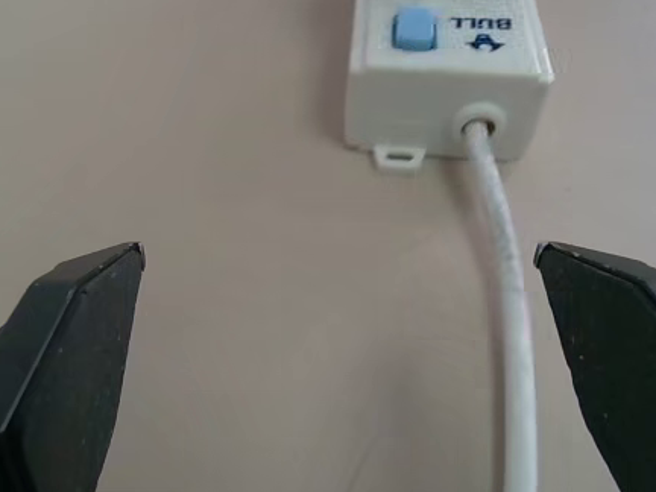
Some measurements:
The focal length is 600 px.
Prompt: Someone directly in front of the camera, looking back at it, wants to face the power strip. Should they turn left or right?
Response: Left.

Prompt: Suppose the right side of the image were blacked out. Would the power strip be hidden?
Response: Yes.

